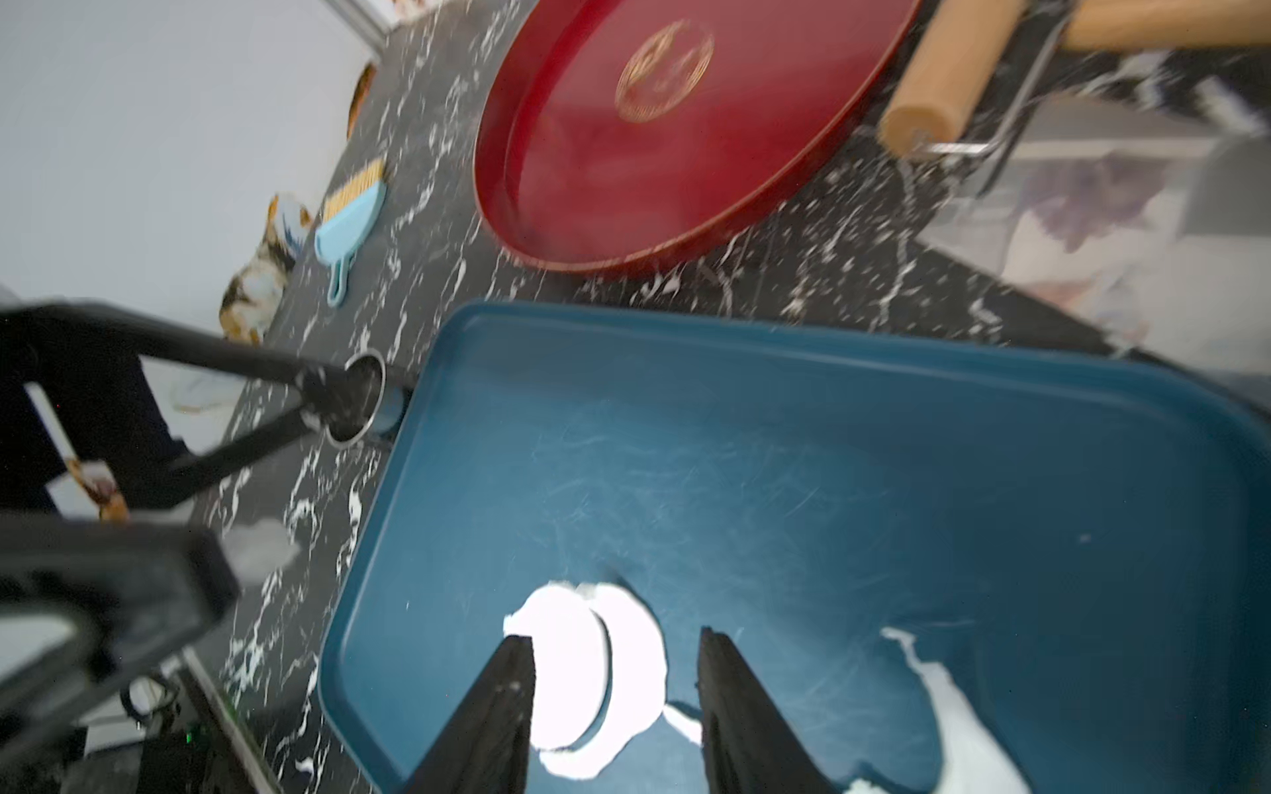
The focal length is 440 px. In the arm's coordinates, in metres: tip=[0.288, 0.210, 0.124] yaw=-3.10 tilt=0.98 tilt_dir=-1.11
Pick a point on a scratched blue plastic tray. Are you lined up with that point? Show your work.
Scratched blue plastic tray: at (818, 486)
Going straight down, the gripper lands at: (750, 634)
Error right in the image ≈ 0.033 m
Error up in the image ≈ 0.050 m
Image right, in the arm's axes = (cos(yaw), sin(yaw)) = (cos(-3.10), sin(-3.10)) = (-0.999, -0.042)
Image up, in the arm's axes = (-sin(yaw), cos(yaw)) = (0.042, -0.999)
Move = error right × image right + error up × image up = 0.033 × (-0.999, -0.042) + 0.050 × (0.042, -0.999) = (-0.031, -0.051) m
Target = tip + move = (0.288, 0.210) + (-0.031, -0.051) = (0.257, 0.159) m
Length of the move = √((-0.031)² + (-0.051)²) = 0.060 m
Lined up (within 0.02 m)? 0.060 ≥ 0.02, so no
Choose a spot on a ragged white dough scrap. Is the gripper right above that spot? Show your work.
Ragged white dough scrap: at (558, 621)
Going straight down, the gripper lands at: (750, 634)
Error right in the image ≈ -0.091 m
Error up in the image ≈ 0.002 m
Image right, in the arm's axes = (cos(yaw), sin(yaw)) = (cos(-3.10), sin(-3.10)) = (-0.999, -0.042)
Image up, in the arm's axes = (-sin(yaw), cos(yaw)) = (0.042, -0.999)
Move = error right × image right + error up × image up = -0.091 × (-0.999, -0.042) + 0.002 × (0.042, -0.999) = (0.091, 0.002) m
Target = tip + move = (0.288, 0.210) + (0.091, 0.002) = (0.379, 0.212) m
Length of the move = √(0.091² + 0.002²) = 0.091 m
Lined up (within 0.02 m)? 0.091 ≥ 0.02, so no
